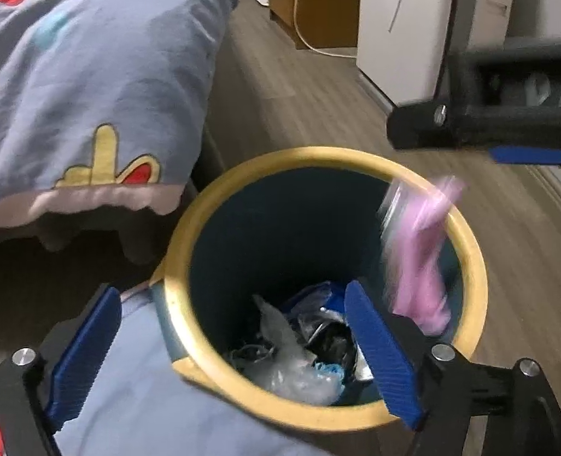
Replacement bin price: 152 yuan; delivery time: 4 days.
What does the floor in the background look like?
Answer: The floor has a brownish-grey, wood-like appearance.
From the camera, how far is the surface at x=474, y=232?
Answer: 24.1 inches.
Compare the depth of the blue cartoon quilt at x=6, y=66 and the surface at x=61, y=352; which is closer to the camera?
Answer: The surface at x=61, y=352.
Could you check which is nearer to the camera, the surface at x=41, y=313 or the surface at x=4, y=232?
Answer: The surface at x=4, y=232.
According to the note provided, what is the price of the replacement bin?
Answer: 152 yuan
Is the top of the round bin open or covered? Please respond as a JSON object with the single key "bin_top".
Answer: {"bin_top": "open"}
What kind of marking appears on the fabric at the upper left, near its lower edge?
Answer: The fabric bears a cartoon-like design in yellow and red.
